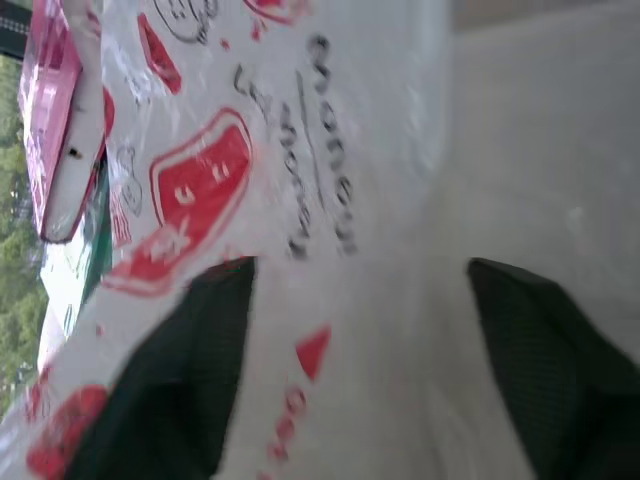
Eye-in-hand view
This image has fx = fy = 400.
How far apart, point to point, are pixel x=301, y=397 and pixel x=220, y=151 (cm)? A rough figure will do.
10
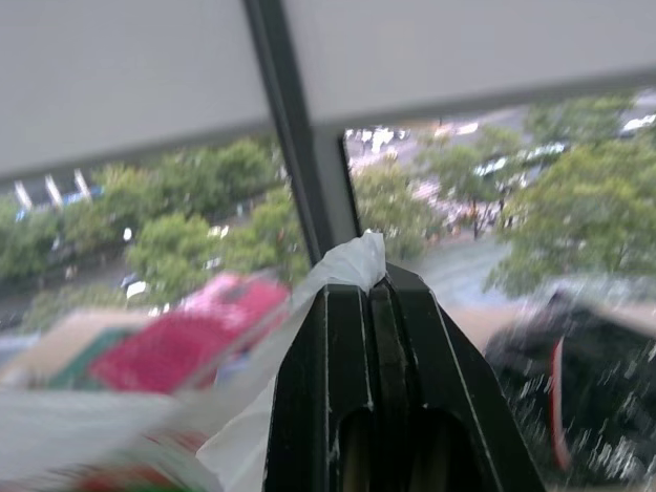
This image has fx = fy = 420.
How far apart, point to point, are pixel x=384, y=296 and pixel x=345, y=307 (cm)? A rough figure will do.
1
